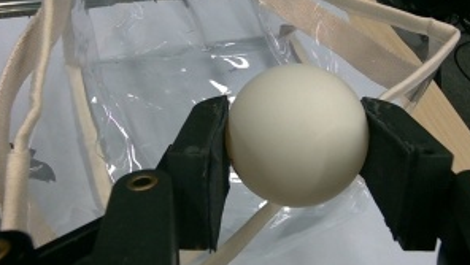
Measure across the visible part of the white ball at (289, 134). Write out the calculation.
Real span ≈ 3.6 cm
Edge pixels: (227, 134), (367, 134)
Apparent span = 367 - 227 = 140 px
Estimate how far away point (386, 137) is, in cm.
8.0
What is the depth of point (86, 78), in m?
0.324
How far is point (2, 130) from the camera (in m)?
0.153
